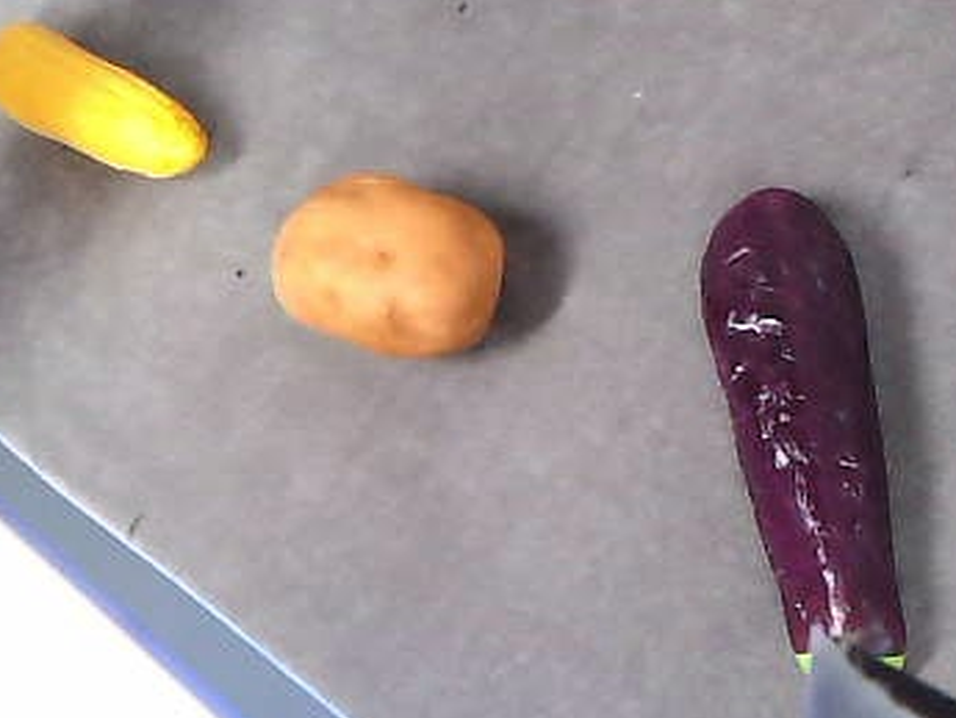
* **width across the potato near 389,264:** 5.8 cm.
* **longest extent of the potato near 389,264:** 8.3 cm.
